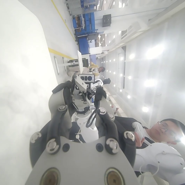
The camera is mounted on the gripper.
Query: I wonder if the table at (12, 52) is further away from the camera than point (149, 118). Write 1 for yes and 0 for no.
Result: 0
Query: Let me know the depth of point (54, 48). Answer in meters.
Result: Approximately 2.119 m.
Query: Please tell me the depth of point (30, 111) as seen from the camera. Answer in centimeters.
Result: Point (30, 111) sits about 27.5 cm away.
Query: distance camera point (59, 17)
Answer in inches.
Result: 107.8 in.
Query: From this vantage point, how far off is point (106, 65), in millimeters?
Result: Roughly 6747 mm from the viewpoint.
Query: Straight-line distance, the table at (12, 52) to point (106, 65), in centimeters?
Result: Just about 700.6 cm.
